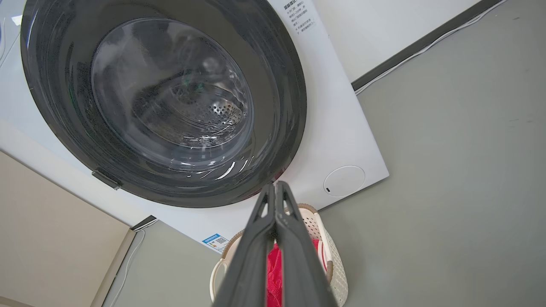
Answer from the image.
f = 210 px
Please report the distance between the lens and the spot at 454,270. Approx. 361mm
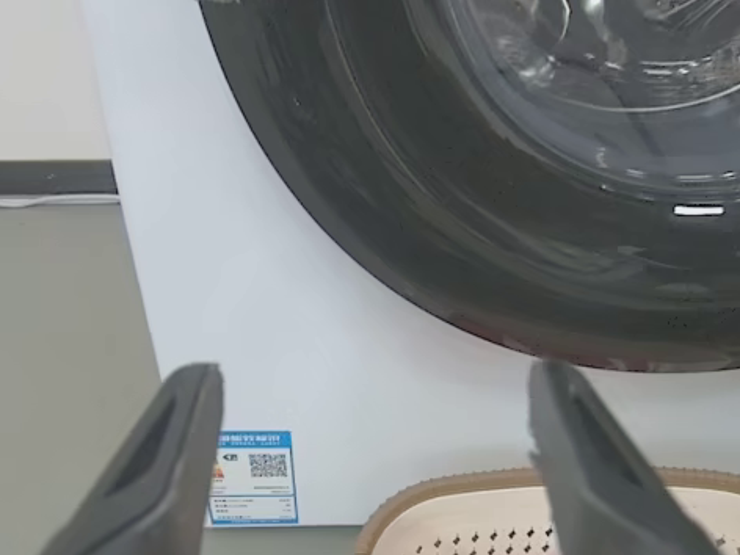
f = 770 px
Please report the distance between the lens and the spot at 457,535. Approx. 473mm
